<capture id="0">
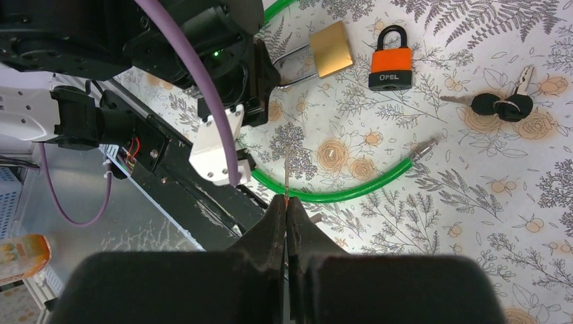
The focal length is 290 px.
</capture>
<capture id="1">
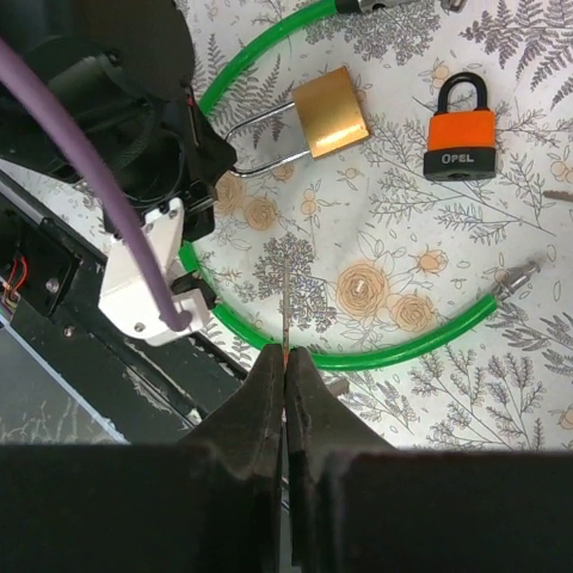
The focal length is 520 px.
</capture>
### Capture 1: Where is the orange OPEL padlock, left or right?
Right

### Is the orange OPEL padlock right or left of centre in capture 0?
Right

